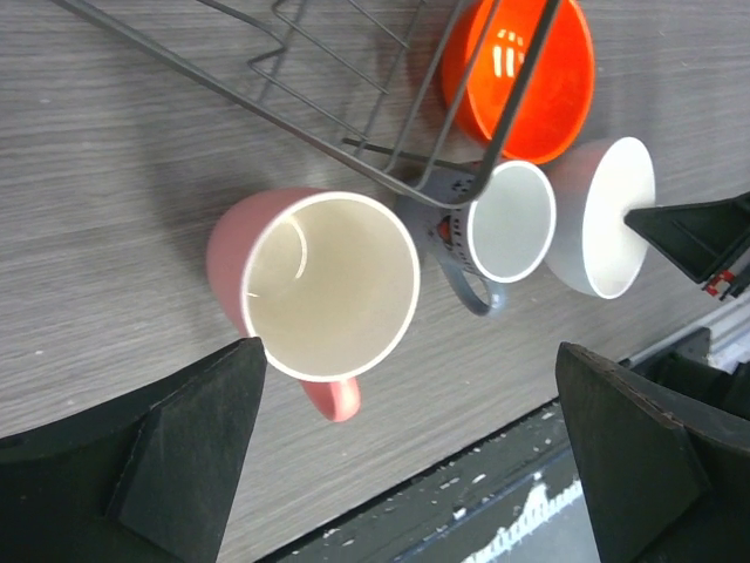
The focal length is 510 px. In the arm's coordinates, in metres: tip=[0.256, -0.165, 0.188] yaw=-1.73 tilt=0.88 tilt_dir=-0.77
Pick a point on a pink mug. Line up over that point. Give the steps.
Pink mug: pixel (312, 252)
Where the gripper would land: (238, 267)
Error right in the picture ≈ 0.038 m
Error up in the picture ≈ 0.007 m
Picture right, in the arm's axes = (cos(yaw), sin(yaw)) = (cos(-1.73), sin(-1.73)) = (-0.159, -0.987)
Picture up, in the arm's axes = (-sin(yaw), cos(yaw)) = (0.987, -0.159)
Move = error right · picture right + error up · picture up = 0.038 · (-0.159, -0.987) + 0.007 · (0.987, -0.159) = (0.001, -0.039) m
New position = tip + move = (0.256, -0.165) + (0.001, -0.039) = (0.257, -0.204) m
Length of the move = √(0.001² + (-0.039)²) = 0.039 m
Lined up to begin with (within 0.02 m)? 0.039 ≥ 0.02, so no
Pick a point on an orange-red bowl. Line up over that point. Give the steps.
Orange-red bowl: pixel (557, 100)
Where the gripper would land: (238, 267)
Error right in the picture ≈ 0.208 m
Error up in the picture ≈ 0.104 m
Picture right, in the arm's axes = (cos(yaw), sin(yaw)) = (cos(-1.73), sin(-1.73)) = (-0.159, -0.987)
Picture up, in the arm's axes = (-sin(yaw), cos(yaw)) = (0.987, -0.159)
Move = error right · picture right + error up · picture up = 0.208 · (-0.159, -0.987) + 0.104 · (0.987, -0.159) = (0.070, -0.222) m
New position = tip + move = (0.256, -0.165) + (0.070, -0.222) = (0.326, -0.387) m
Length of the move = √(0.070² + (-0.222)²) = 0.233 m
Lined up to begin with (within 0.02 m)? 0.233 ≥ 0.02, so no
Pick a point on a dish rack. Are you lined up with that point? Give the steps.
Dish rack: pixel (266, 61)
Where the gripper would land: (238, 267)
Error right in the picture ≈ 0.020 m
Error up in the picture ≈ 0.113 m
Picture right, in the arm's axes = (cos(yaw), sin(yaw)) = (cos(-1.73), sin(-1.73)) = (-0.159, -0.987)
Picture up, in the arm's axes = (-sin(yaw), cos(yaw)) = (0.987, -0.159)
Move = error right · picture right + error up · picture up = 0.020 · (-0.159, -0.987) + 0.113 · (0.987, -0.159) = (0.108, -0.038) m
New position = tip + move = (0.256, -0.165) + (0.108, -0.038) = (0.364, -0.203) m
Length of the move = √(0.108² + (-0.038)²) = 0.114 m
Lined up (within 0.02 m)? 0.114 ≥ 0.02, so no
